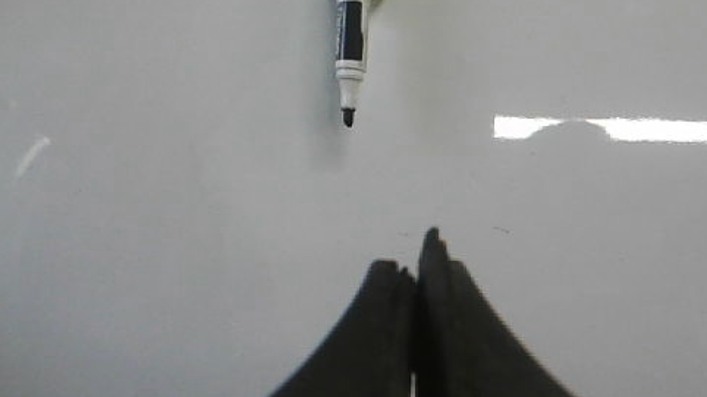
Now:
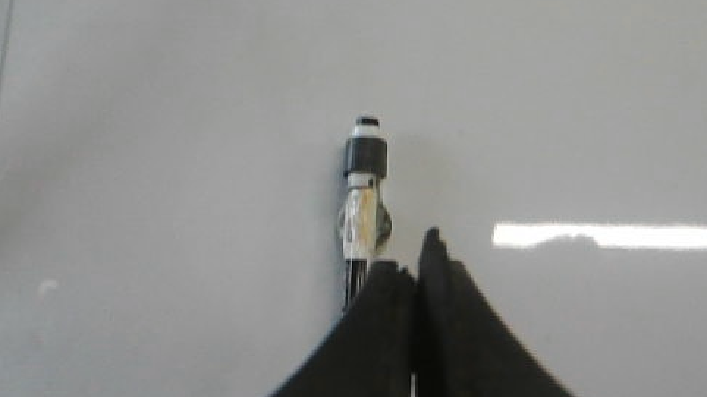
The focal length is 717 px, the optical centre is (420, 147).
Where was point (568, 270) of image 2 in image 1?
[590, 23]
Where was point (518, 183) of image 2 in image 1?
out of view
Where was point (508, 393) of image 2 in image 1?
on the gripper
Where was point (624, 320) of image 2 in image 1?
[650, 77]
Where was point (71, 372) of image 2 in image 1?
[34, 131]
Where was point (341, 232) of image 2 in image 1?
out of view
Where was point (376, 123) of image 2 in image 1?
out of view
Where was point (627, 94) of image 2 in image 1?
out of view
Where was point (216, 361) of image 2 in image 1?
[196, 120]
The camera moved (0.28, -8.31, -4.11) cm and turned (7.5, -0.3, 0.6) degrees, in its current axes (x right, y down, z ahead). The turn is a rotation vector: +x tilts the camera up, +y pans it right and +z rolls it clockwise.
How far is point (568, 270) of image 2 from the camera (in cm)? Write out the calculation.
Same point in image 1: (590, 23)
Lens distortion: small
Corrected for the turn = (590, 23) rotated by (-7.5, 0.3, -0.6) degrees = (591, 116)
Disparity in y = 116 - 270 = -154 px
Pixels from centre = 116 - 147 = -31 px
Depth = (focal length * move down - pixels from centre * move ahead) / disparity = (717 * (-8.31) - (-31) * (-4.11)) / (-154) = (-5958.27 - 127.41) / (-154) = -6085.68 / (-154) = 39.5 cm
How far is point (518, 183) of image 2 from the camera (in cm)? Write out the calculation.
Same point in image 1: out of view, so can't triangulate
Depth ≈ 40.8 cm
